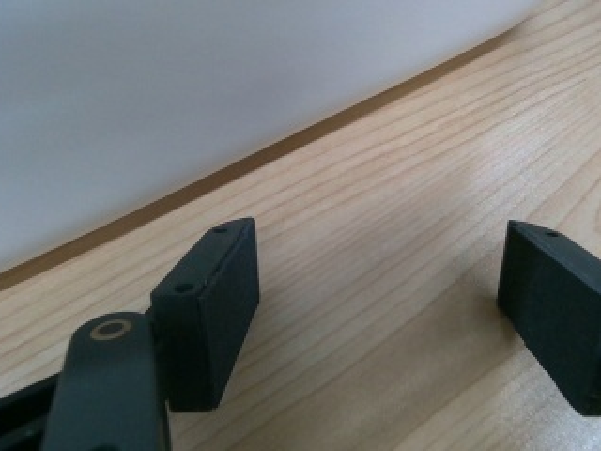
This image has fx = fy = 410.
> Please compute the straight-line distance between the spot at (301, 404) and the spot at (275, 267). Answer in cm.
Approximately 3.6 centimetres.
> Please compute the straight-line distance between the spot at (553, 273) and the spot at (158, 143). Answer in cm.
Approximately 9.0 centimetres.
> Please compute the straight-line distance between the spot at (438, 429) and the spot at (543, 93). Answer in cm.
Approximately 11.9 centimetres.
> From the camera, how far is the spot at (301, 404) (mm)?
Approximately 94 millimetres.
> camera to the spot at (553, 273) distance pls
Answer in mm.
Approximately 68 millimetres.
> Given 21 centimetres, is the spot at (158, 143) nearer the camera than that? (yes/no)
Yes.
